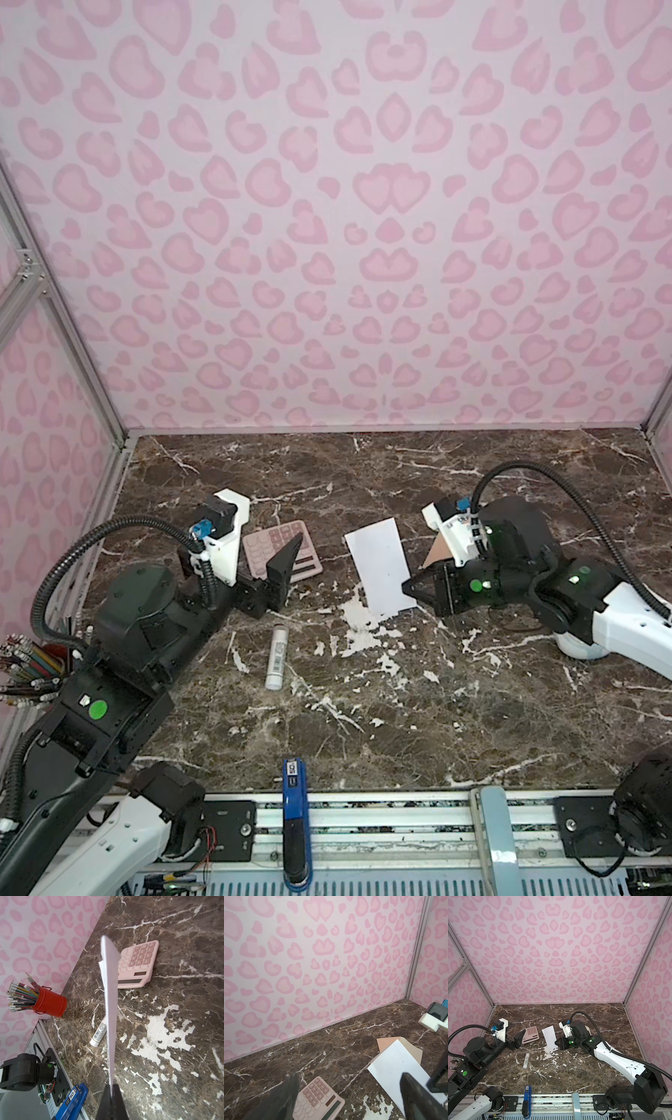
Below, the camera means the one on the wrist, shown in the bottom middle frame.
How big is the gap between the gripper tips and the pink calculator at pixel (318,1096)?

366 millimeters.

